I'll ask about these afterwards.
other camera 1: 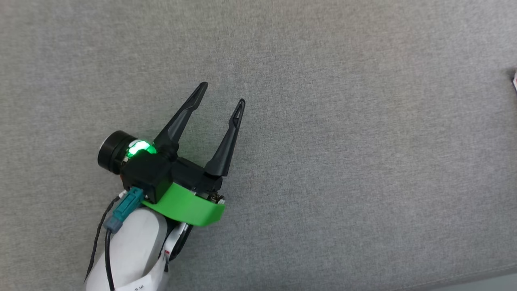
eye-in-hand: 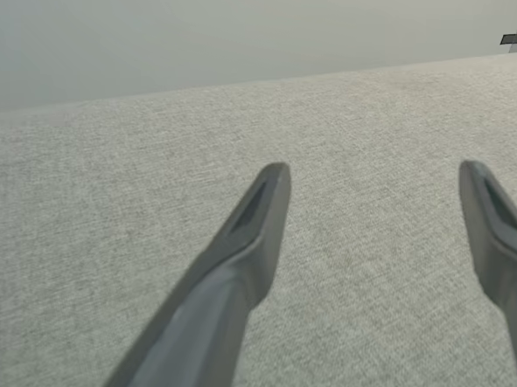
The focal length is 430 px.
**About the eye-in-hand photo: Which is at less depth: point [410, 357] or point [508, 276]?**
Point [508, 276]

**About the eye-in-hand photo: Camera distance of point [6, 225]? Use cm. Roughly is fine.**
Approx. 18 cm

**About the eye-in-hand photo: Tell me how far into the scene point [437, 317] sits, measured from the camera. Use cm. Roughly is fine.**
Approx. 15 cm

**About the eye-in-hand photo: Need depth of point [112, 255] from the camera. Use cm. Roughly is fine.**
Approx. 17 cm

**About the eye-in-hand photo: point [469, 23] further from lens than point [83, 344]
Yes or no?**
Yes

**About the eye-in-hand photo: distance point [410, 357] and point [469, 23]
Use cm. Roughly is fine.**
Approx. 68 cm

